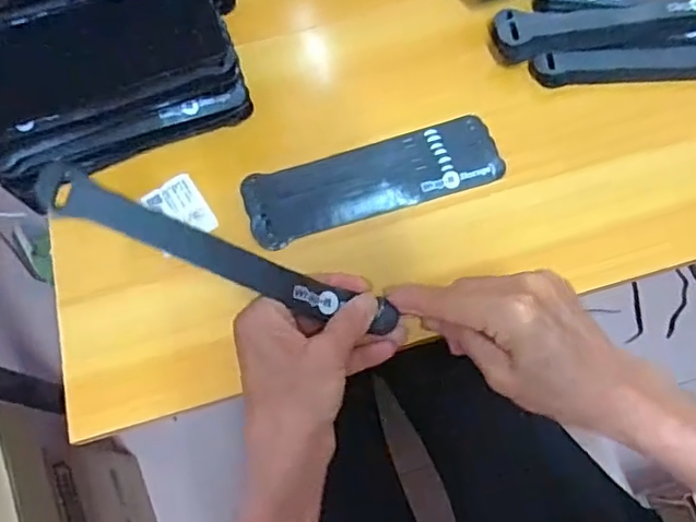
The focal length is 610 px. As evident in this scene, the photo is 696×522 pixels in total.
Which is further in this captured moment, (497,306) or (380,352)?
(380,352)

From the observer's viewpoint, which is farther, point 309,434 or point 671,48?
point 671,48

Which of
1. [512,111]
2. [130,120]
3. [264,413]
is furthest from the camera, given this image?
[512,111]

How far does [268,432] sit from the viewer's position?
11.27 inches

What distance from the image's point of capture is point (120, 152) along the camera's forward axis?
48.4 cm

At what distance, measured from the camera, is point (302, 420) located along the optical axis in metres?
0.29

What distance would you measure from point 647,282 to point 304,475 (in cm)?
78.3

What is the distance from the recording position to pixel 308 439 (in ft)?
0.97

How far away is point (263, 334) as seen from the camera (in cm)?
31.6

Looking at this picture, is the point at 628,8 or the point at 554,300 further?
the point at 628,8

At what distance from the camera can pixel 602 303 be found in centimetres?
90.4

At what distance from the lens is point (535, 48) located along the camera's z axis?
0.49 m

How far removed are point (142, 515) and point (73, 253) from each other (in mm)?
499

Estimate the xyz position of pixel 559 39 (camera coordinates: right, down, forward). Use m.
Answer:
(0.170, -0.177, 0.483)

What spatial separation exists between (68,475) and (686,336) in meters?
0.86

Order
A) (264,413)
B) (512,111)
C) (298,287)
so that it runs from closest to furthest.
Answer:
(264,413) → (298,287) → (512,111)

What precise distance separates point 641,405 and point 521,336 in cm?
7.0

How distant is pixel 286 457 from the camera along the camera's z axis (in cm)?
28.6

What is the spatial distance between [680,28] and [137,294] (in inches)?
19.39

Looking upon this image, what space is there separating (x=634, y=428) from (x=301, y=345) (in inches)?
6.79

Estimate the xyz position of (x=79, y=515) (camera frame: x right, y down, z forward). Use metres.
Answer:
(-0.299, 0.284, 0.694)

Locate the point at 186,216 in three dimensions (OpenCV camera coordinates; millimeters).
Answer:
(-129, -35, 493)

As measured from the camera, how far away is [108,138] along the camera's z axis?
0.47 meters
